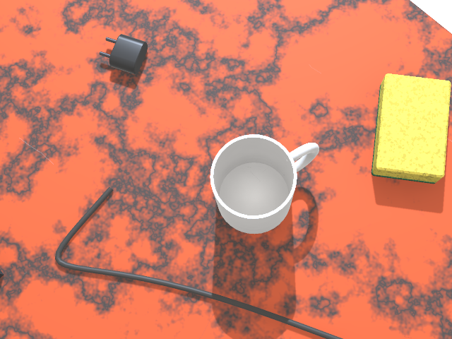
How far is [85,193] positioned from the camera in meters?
0.714

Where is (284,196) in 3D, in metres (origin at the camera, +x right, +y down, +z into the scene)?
(0.064, 0.030, 0.698)

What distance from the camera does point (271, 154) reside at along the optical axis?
0.656 meters

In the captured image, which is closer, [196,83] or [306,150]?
[306,150]

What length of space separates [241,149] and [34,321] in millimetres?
289

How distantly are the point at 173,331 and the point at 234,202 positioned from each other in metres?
0.152

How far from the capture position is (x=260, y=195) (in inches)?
27.55

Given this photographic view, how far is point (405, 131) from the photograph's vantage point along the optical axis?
679 mm

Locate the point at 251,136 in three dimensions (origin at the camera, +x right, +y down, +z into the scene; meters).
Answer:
(0.024, -0.032, 0.614)

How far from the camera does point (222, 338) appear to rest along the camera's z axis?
67.0 cm

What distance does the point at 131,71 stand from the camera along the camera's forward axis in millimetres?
732

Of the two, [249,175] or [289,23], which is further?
[289,23]

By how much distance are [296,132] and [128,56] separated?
0.209m

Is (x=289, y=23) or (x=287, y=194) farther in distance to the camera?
(x=289, y=23)

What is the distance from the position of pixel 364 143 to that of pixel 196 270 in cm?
23.4

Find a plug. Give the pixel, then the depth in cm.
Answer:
[126, 54], 72.7 cm

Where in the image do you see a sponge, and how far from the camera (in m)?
[412,128], 0.679 m

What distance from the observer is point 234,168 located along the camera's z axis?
0.707 meters

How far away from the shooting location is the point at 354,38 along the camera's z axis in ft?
2.436
